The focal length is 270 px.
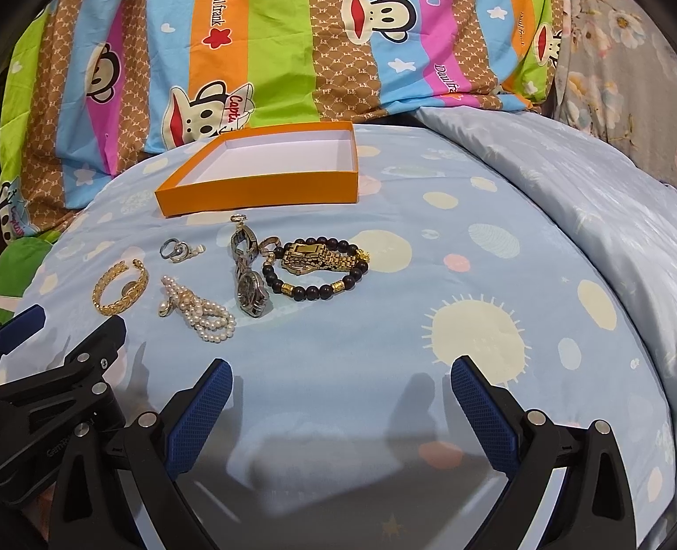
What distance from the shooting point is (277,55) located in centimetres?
44.5

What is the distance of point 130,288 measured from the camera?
177 millimetres

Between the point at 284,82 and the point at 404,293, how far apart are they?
54.2cm

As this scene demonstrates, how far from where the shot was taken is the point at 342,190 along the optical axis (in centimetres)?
23.5

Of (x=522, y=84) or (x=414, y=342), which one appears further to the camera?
(x=522, y=84)

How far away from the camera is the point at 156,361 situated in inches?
5.26

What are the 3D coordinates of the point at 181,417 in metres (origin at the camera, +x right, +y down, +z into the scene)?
(-0.049, 0.043, 0.066)

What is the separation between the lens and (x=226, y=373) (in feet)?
0.34

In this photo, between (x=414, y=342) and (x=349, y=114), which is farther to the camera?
(x=349, y=114)

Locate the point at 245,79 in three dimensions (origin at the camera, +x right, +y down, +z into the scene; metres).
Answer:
(-0.198, -0.419, 0.451)

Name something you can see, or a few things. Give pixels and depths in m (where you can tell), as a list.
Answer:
- gold watch [312,256]: 0.179 m
- dark bead bracelet [314,281]

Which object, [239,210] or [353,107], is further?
[353,107]

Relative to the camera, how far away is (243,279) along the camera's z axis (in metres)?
0.16

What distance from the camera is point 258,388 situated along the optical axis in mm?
126

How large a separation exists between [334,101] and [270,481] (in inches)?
24.02

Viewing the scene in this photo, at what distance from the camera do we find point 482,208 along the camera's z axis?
0.24 meters

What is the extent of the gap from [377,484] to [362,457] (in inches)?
0.58
